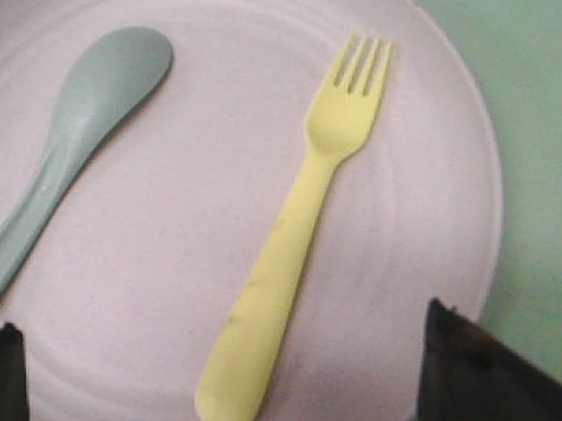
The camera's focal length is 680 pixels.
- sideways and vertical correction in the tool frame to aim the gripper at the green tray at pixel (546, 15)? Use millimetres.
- 137 mm right and 37 mm up
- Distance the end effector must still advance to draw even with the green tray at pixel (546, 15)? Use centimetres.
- approx. 19.6 cm
